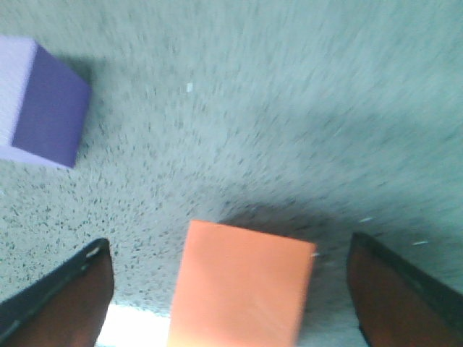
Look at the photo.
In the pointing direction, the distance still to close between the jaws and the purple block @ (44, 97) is 11 cm.
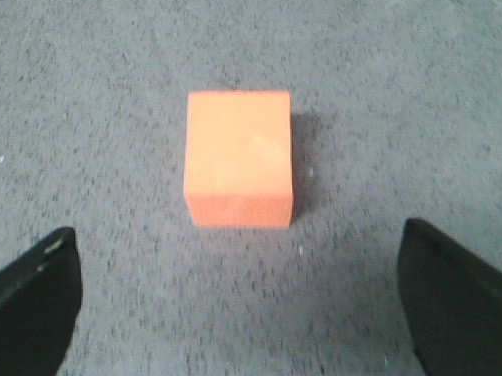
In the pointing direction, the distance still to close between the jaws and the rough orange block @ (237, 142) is 16 cm.
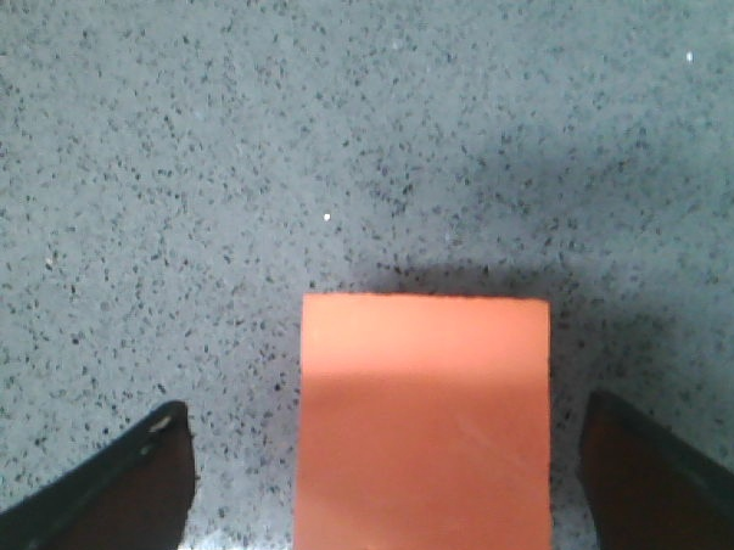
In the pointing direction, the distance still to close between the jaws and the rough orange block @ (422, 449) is 2 cm.
